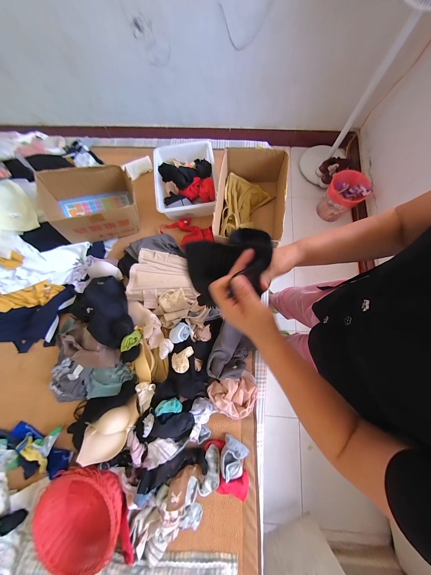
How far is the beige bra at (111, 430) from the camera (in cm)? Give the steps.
Endpoints: (75, 460), (139, 413)
Real size: about 26.8 cm
Size in pixels = sqrt((139 - 75)^2 + (460 - 413)^2) = 79 px
Focal length: about 190 px
Distance from the camera = focal length * real size / size in pixels = 190 * 26.8 / 79 = 64.5 cm
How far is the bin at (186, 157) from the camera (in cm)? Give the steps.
Endpoints: (181, 143), (181, 218)
Real size: about 35.7 cm
Size in pixels = 218 - 143 = 75 px
Distance from the camera = focal length * real size / size in pixels = 190 * 35.7 / 75 = 90.4 cm
